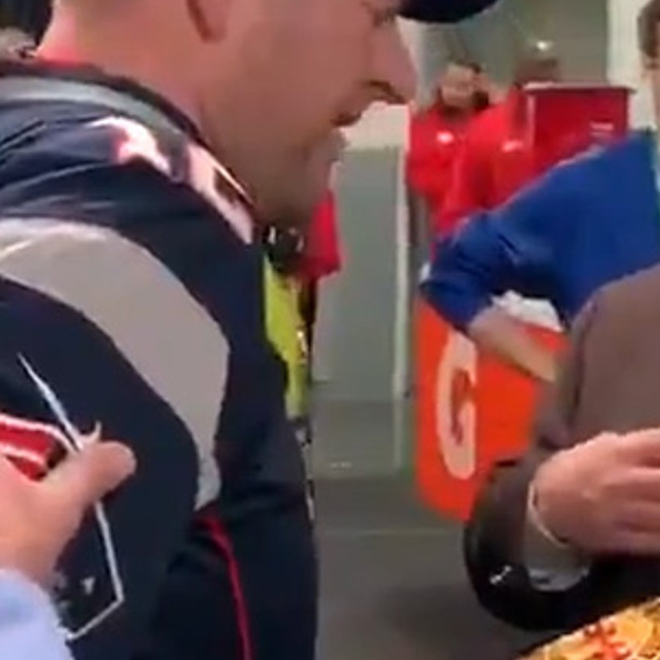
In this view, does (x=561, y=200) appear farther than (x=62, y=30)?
Yes

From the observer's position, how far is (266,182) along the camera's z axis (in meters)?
1.34

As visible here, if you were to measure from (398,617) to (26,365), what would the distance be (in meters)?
5.36

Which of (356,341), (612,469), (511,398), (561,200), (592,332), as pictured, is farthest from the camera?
(356,341)

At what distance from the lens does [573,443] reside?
2328mm

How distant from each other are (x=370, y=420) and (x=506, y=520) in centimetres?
769

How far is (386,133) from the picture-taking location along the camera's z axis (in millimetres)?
10216

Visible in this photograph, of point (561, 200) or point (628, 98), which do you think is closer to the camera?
point (561, 200)

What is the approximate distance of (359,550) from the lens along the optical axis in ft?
24.0

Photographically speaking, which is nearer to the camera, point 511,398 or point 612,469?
point 612,469

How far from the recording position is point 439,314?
16.2 feet

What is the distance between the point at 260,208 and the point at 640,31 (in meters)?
3.50

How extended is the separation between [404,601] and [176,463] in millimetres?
5509

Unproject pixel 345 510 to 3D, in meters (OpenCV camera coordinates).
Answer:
(0.05, 0.58, 8.09)

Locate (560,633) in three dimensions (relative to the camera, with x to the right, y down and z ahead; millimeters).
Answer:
(200, 264, 2200)

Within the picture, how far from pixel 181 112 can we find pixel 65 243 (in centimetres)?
22

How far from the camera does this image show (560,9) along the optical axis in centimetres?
1029

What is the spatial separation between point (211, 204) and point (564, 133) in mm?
5930

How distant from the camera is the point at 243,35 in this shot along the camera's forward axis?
1.30 m

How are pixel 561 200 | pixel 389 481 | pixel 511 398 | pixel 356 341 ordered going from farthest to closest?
1. pixel 356 341
2. pixel 389 481
3. pixel 511 398
4. pixel 561 200

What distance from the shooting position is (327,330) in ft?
33.7

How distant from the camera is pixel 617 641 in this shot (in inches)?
28.8

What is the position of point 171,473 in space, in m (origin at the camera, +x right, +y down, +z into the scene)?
(-0.07, 0.06, 1.10)
